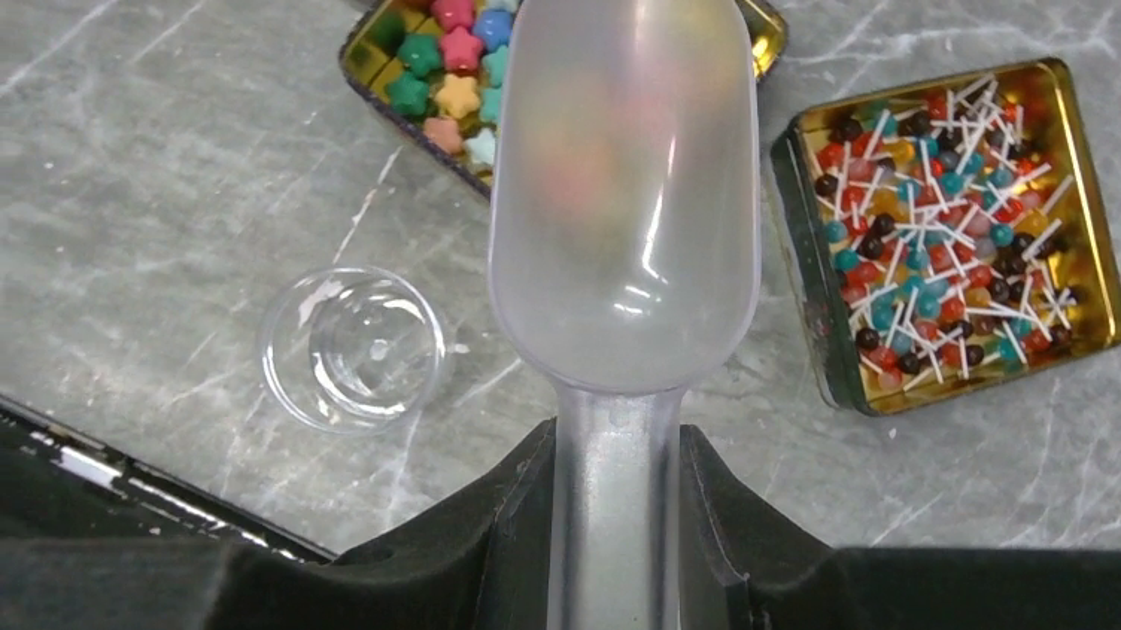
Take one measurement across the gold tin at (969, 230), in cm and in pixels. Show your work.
Physical size ≈ 18.2 cm
Edge pixels: (792, 275), (1100, 198)
Apparent size = sqrt((1100 - 792)^2 + (275 - 198)^2) = 317 px
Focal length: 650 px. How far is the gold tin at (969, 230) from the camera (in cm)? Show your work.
Distance = focal length * physical size / apparent size = 650 * 18.2 / 317 = 37.3 cm
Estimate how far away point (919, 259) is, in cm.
38.8
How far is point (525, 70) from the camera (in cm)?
13.7
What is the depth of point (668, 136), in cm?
13.7
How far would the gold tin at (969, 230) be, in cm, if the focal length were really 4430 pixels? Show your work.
Distance = focal length * physical size / apparent size = 4430 * 18.2 / 317 = 254.3 cm
